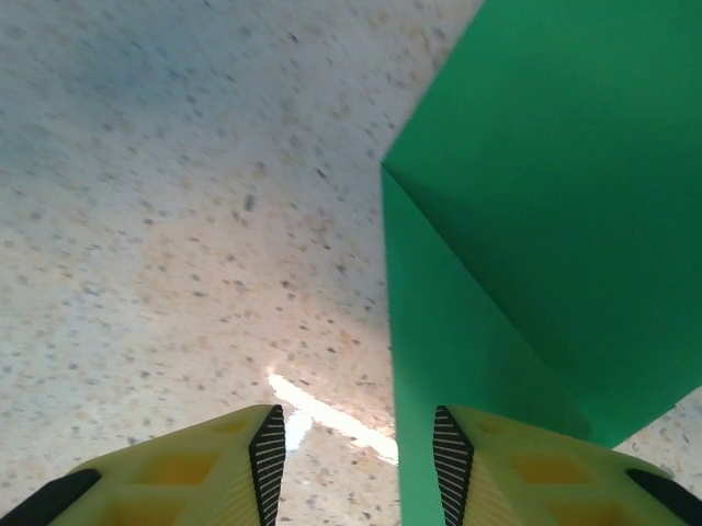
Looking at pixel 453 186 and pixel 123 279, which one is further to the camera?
pixel 123 279

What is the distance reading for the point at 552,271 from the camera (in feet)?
0.37

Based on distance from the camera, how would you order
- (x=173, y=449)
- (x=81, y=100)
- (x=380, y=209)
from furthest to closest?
(x=81, y=100)
(x=380, y=209)
(x=173, y=449)

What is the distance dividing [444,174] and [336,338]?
2.39 inches

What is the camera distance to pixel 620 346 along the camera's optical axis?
0.11 m

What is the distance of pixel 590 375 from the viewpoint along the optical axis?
113mm

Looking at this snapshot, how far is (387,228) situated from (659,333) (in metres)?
0.08

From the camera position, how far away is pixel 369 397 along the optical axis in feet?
0.45

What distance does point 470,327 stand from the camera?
12.1cm

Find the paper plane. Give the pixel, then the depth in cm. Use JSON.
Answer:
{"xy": [548, 209], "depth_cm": 11.2}

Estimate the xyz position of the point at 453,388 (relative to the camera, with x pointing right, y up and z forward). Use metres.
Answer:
(0.029, -0.035, 0.124)

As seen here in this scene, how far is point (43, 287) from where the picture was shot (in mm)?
171

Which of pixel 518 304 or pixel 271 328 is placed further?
pixel 271 328

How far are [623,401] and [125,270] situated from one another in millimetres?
166

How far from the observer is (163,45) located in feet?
0.48

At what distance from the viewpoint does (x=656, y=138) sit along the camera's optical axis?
4.06 inches

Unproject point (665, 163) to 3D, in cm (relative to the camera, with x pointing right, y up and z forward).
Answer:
(7.6, 2.5, 10.3)

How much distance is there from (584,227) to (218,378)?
4.93 inches
